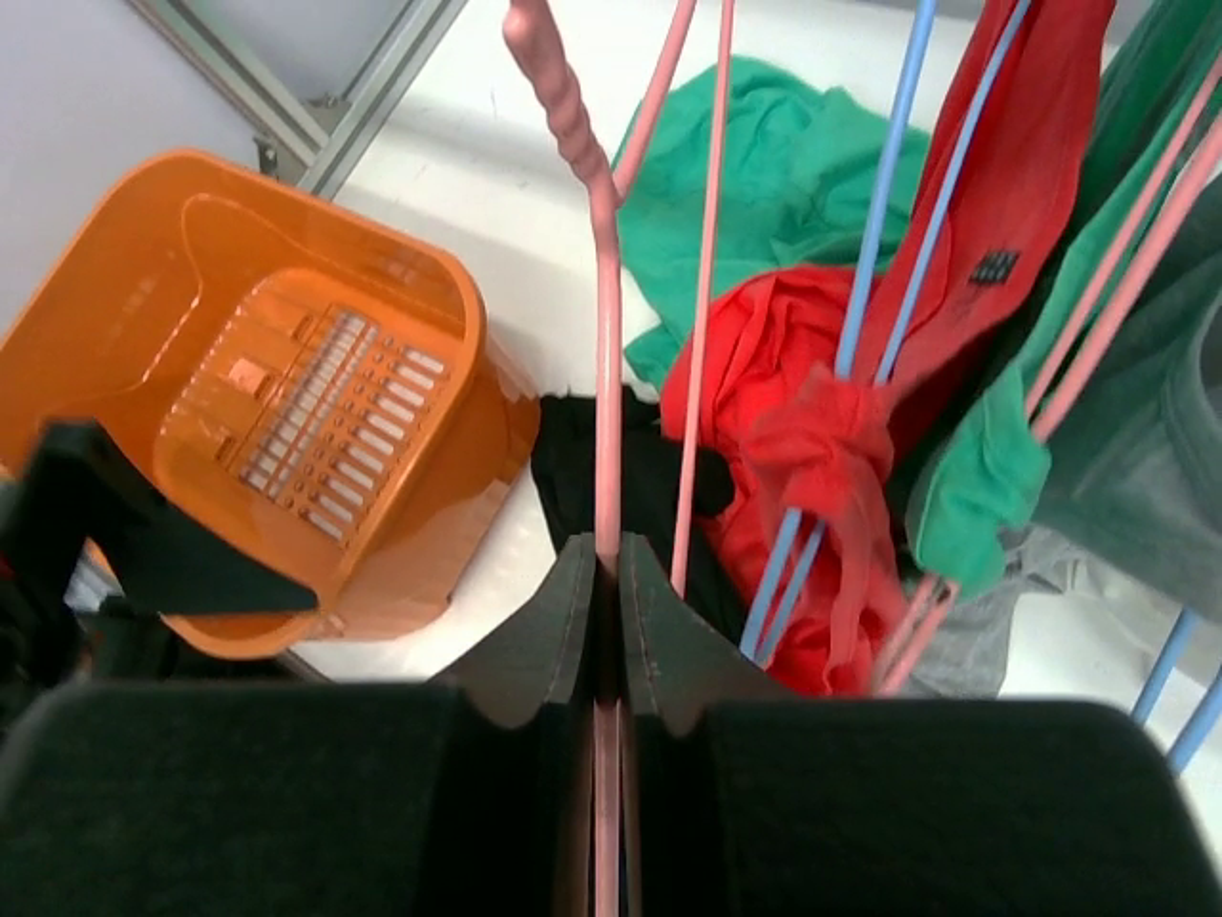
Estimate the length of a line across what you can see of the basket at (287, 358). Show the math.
Actual span: about 38.4 cm
Edge pixels: (37, 293), (480, 538)
Span in pixels = sqrt((480 - 37)^2 + (538 - 293)^2) = 506 px
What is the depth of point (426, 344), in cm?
62.8
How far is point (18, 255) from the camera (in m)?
0.633
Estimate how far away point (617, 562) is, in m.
0.131
